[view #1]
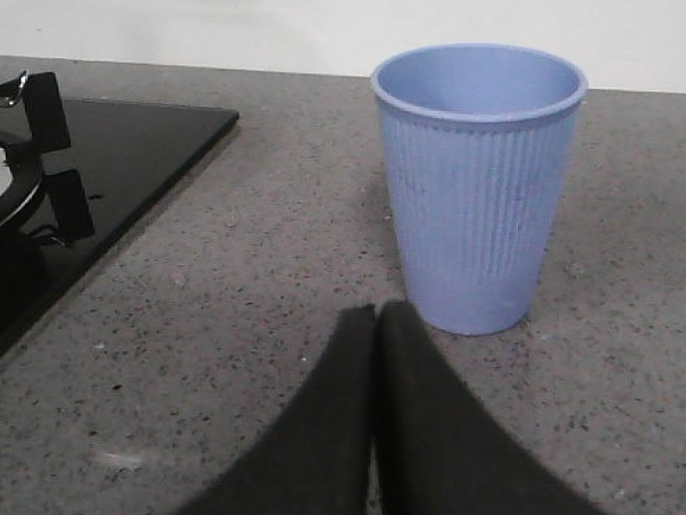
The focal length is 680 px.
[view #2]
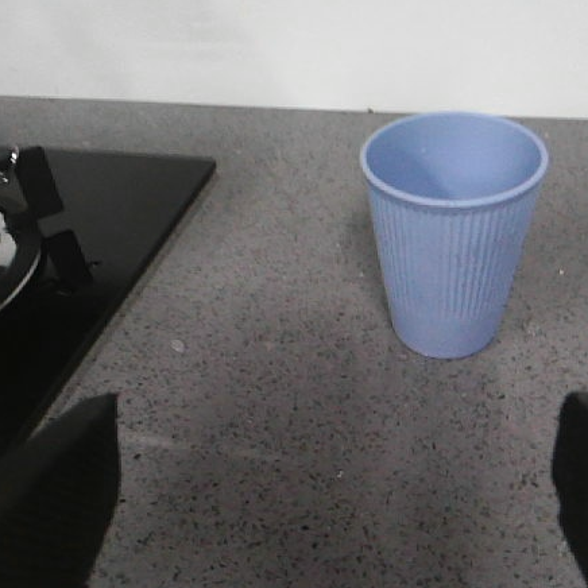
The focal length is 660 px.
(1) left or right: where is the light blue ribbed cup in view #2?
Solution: Right
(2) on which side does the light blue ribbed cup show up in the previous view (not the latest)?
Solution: Right
